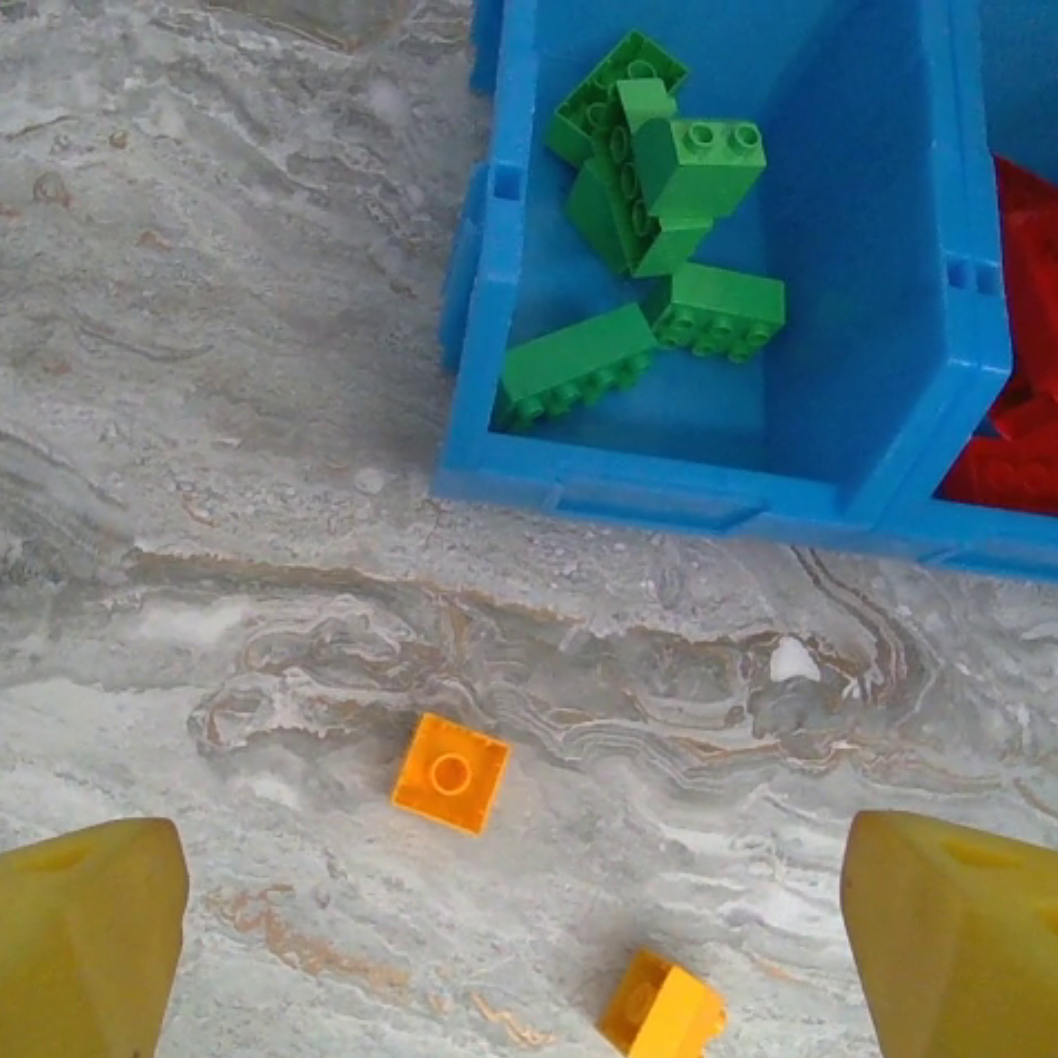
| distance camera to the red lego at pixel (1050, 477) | 362mm |
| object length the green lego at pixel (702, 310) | 53mm |
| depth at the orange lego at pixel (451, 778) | 290mm |
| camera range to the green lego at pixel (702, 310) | 337mm |
